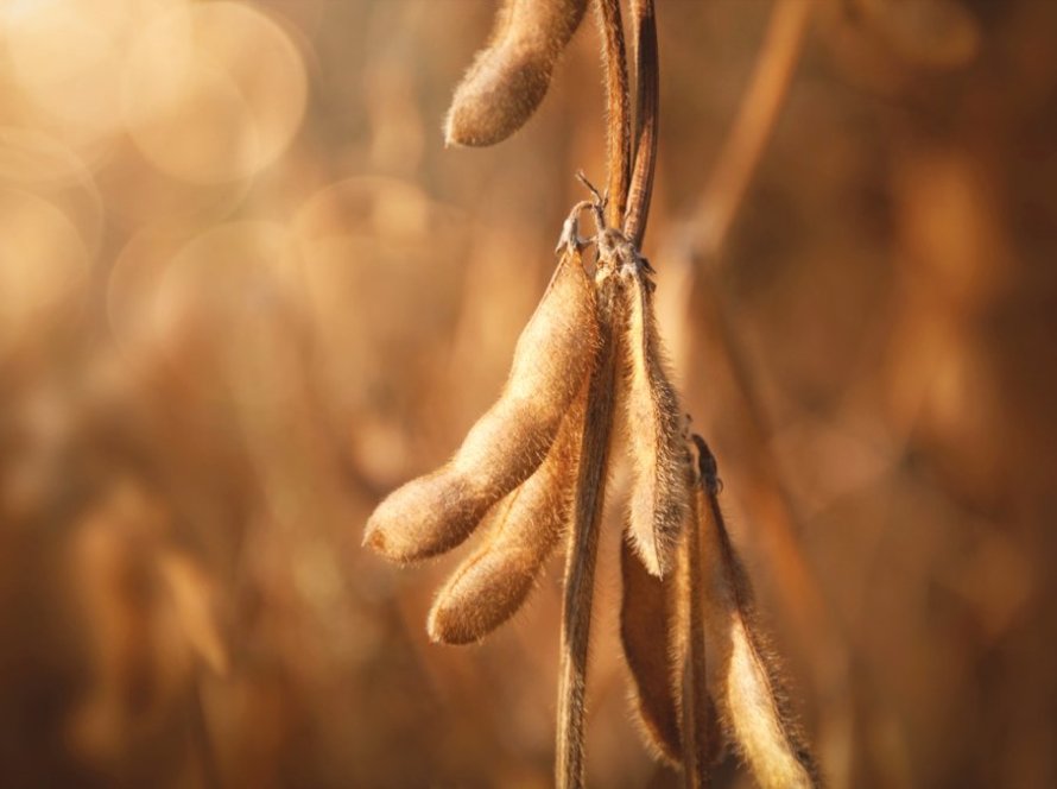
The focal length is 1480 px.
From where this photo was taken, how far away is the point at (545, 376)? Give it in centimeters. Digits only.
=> 19.0
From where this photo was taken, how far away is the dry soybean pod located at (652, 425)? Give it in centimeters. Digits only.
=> 19.0
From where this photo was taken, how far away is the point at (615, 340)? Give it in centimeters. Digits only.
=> 19.8
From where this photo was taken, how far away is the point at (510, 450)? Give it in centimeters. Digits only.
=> 18.8
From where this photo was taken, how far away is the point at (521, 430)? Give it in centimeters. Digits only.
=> 18.9
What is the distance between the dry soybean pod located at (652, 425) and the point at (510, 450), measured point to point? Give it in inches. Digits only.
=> 0.7
